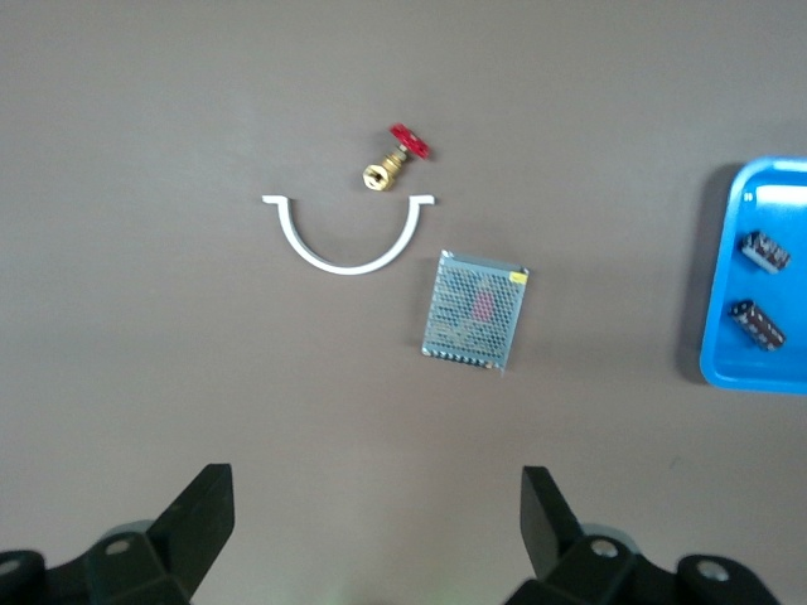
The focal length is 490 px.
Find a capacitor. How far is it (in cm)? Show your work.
Location: (766, 250)
Edges: (744, 236), (784, 267)
Size in the image = sqrt((784 - 744)**2 + (267 - 236)**2) = 51 px
Real size ~ 5.6 cm
Depth = focal length * real size / size in the image = 490 * 5.6 / 51 = 53.8 cm
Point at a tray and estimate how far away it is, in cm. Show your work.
Location: (725, 366)
Edges: (753, 160), (753, 390)
Size in the image = 390 - 160 = 230 px
Real size ~ 26.4 cm
Depth = focal length * real size / size in the image = 490 * 26.4 / 230 = 56.2 cm
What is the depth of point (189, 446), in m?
0.66
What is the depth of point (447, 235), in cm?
58.7
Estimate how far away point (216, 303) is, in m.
0.62
